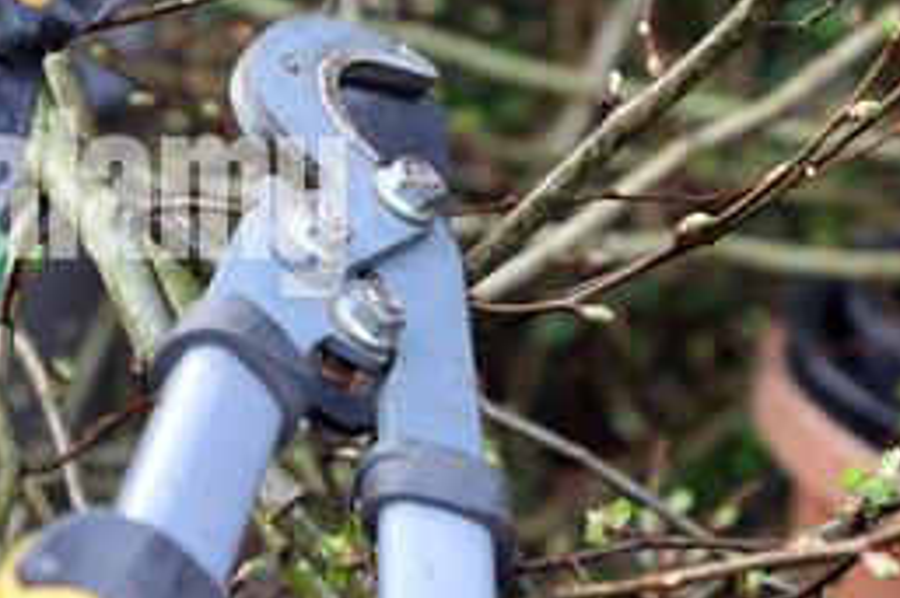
**Question:** How far is the aluminium handle tube at (x=204, y=456) from pixel (x=439, y=379)? Answer in a sentence.
**Answer:** The aluminium handle tube at (x=204, y=456) and pixel (x=439, y=379) sit about 0.124 m from each other.

**Question:** Depth to the pruning shears at (x=232, y=403), please. Answer in a sentence.
**Answer:** The pruning shears at (x=232, y=403) appears at a camera distance of 1.053 m.

**Question:** Q: distance between pixel (x=316, y=236) and the pruning shears at (x=232, y=403)? Answer in a sentence.
**Answer:** The distance of pixel (x=316, y=236) from the pruning shears at (x=232, y=403) is about 0.096 m.

**Question:** Estimate how far from the lens the aluminium handle tube at (x=204, y=456) is. Answer in a sentence.
**Answer:** The aluminium handle tube at (x=204, y=456) sits 1.034 m from the camera.

**Question:** What depth would a depth sensor at the camera report for pixel (x=316, y=236)? Answer in a sentence.
**Answer:** From where the picture was taken, pixel (x=316, y=236) is about 1.125 m away.

**Question:** Kindly provide the distance between pixel (x=450, y=501) and pixel (x=355, y=215). Answer in a sentence.
**Answer:** Pixel (x=450, y=501) and pixel (x=355, y=215) are 0.131 m apart.

